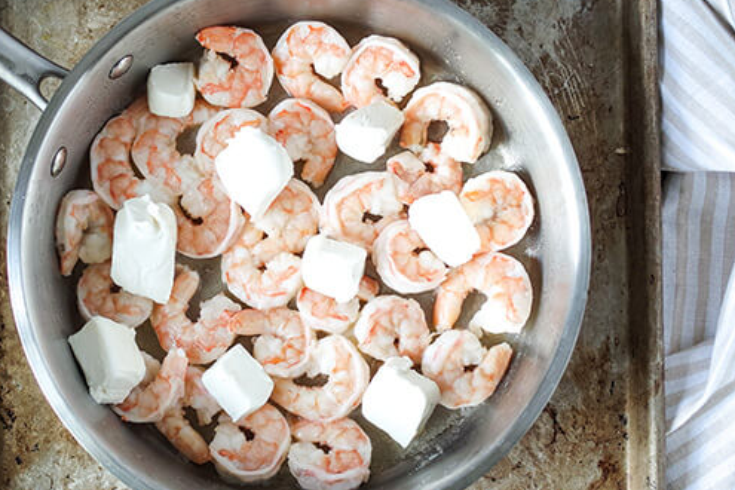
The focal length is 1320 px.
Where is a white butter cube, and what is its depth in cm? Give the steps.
Location: (144, 248)
Edge pixels: (143, 196), (147, 297)
Apparent size = √((147 − 143)² + (297 − 196)²) = 101 px
True size ≈ 4.9 cm
Distance from the camera = focal length × true size ÷ apparent size = 1320 × 4.9 ÷ 101 = 64.0 cm
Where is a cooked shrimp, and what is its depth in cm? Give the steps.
Location: (119, 161)
Edge pixels: (121, 113), (121, 205)
Apparent size = 205 − 113 = 92 px
True size ≈ 4.5 cm
Distance from the camera = focal length × true size ÷ apparent size = 1320 × 4.5 ÷ 92 = 64.6 cm
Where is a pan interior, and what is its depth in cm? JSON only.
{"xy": [513, 150], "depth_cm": 66.3}
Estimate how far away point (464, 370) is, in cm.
64.9
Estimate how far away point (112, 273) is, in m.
0.64
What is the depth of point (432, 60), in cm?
66.7
